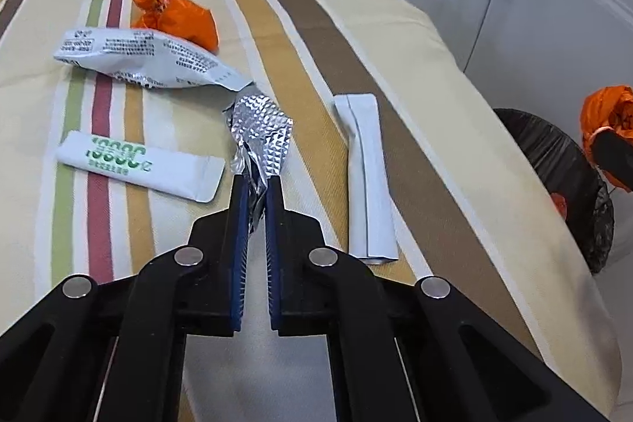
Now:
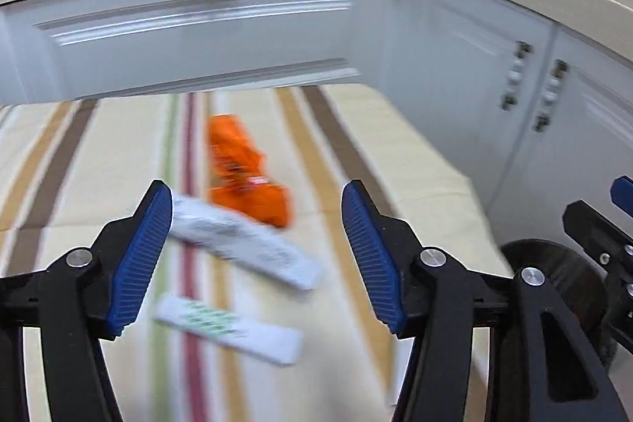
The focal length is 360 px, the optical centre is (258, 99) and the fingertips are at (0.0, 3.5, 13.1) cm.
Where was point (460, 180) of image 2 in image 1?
[420, 14]
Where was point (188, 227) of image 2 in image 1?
[97, 54]
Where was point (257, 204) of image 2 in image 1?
[177, 23]
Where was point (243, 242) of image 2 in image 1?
[156, 57]
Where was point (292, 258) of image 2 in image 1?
[210, 62]
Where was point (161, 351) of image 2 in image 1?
[63, 195]
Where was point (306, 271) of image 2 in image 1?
[229, 78]
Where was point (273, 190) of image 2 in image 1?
[194, 9]
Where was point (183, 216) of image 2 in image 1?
[92, 44]
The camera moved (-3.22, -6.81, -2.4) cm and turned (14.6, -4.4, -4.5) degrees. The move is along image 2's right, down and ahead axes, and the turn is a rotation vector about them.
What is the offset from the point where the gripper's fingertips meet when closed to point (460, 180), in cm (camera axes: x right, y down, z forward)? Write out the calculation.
Same point in image 1: (420, 14)
Lens distortion: too large to triangulate
Depth ≈ 29.9 cm
Right of the camera ≈ 19.3 cm
Down from the camera ≈ 7.8 cm
From the fingertips = (right, down, depth) - fingertips = (19.3, 7.8, 29.9) - (0.0, 3.5, 13.1) = (19.3, 4.3, 16.8) cm
Between the fingers? no
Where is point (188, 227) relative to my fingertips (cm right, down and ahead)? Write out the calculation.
Same point in image 1: (97, 54)
Lens distortion: too large to triangulate
Depth ≈ 23.1 cm
Right of the camera ≈ -4.8 cm
Down from the camera ≈ 8.7 cm
From the fingertips = (right, down, depth) - fingertips = (-4.8, 8.7, 23.1) - (0.0, 3.5, 13.1) = (-4.8, 5.2, 10.0) cm
Between the fingers? no
